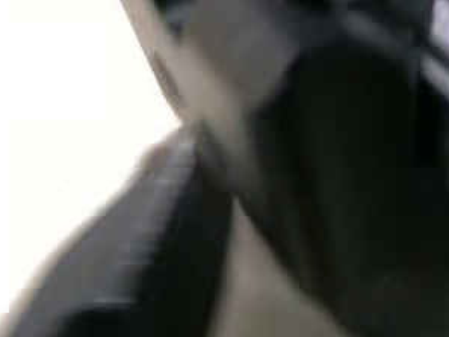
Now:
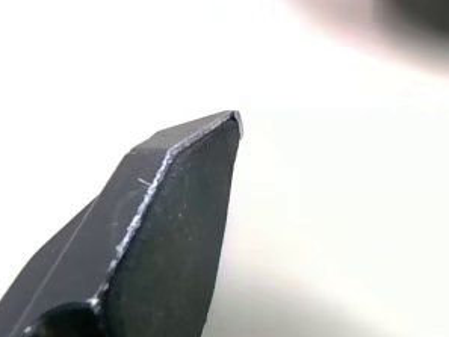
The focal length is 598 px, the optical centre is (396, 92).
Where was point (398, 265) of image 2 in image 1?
out of view
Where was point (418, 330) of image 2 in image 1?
out of view
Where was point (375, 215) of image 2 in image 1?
out of view
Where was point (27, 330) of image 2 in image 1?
on the gripper
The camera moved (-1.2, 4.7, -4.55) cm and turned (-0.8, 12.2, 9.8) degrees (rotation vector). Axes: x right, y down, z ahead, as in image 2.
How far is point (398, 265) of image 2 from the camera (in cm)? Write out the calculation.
In image 1: out of view, so can't triangulate
Estimated depth ≈ 9.3 cm
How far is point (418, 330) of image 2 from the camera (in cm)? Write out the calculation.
In image 1: out of view, so can't triangulate
Estimated depth ≈ 8.6 cm
